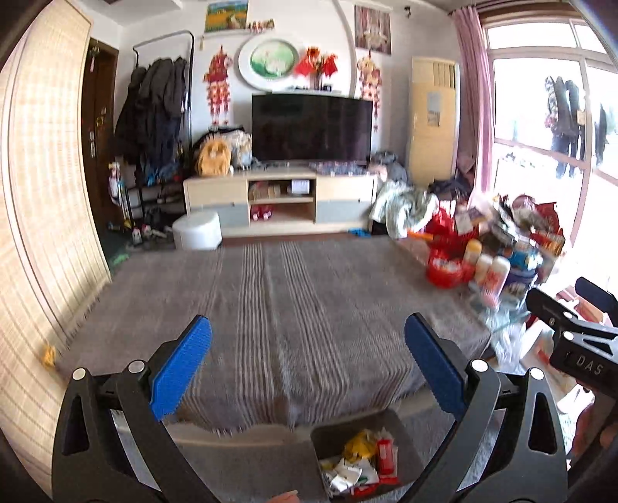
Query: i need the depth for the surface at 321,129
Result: 6.3 ft from the camera.
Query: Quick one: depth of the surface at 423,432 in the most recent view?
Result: 1.7 ft.
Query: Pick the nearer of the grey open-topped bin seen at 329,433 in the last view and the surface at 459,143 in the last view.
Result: The grey open-topped bin seen at 329,433 in the last view is closest.
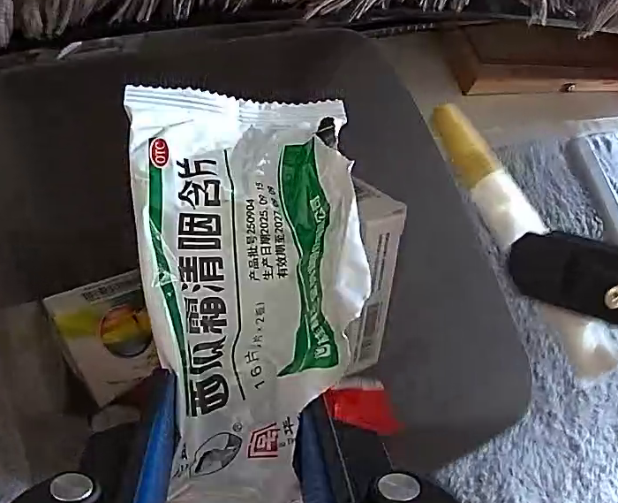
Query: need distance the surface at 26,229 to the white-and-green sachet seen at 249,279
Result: Best guess: 0.3 ft.
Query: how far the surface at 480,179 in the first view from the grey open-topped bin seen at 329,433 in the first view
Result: ~7.0 ft
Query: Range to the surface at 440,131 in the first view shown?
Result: It's roughly 5.6 ft from the lens.
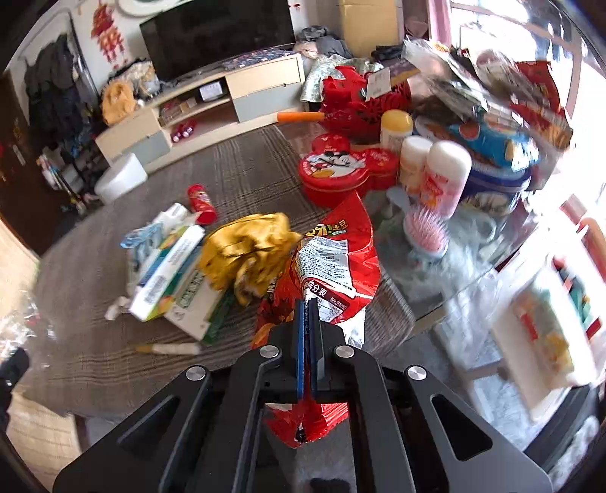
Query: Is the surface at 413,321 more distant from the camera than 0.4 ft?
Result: Yep
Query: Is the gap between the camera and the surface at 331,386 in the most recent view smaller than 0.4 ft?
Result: Yep
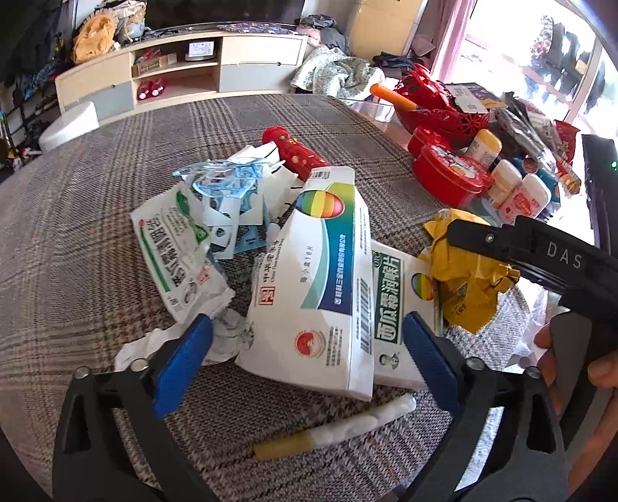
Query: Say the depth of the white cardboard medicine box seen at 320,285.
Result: I'd estimate 0.3 ft.
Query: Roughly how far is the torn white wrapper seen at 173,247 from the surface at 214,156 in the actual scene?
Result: I'd say 0.4 ft.
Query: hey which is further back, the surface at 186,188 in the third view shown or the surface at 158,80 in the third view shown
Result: I think the surface at 158,80 in the third view shown.
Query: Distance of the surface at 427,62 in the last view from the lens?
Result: Estimated at 4.0 ft.
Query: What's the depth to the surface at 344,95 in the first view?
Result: Estimated at 6.0 ft.
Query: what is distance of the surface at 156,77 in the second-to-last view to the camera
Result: Close to 3.7 ft.
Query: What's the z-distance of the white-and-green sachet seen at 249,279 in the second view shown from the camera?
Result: About 0.4 ft.
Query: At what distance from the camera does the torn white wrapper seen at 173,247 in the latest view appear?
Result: That's 0.5 ft.
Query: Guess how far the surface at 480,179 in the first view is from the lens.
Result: The depth is 5.3 ft.
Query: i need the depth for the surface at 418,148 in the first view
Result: Somewhere near 6.2 ft.
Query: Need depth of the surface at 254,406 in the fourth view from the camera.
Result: I'd say 0.4 ft.
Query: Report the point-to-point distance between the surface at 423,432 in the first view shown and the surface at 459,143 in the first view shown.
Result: I get 7.5 ft.
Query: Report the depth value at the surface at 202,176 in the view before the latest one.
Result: Its depth is about 1.5 ft.
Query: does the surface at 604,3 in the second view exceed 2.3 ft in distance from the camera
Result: Nope
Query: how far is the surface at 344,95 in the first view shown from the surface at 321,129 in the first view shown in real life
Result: That's roughly 1.3 ft.
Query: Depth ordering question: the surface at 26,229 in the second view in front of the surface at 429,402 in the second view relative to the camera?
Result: Yep
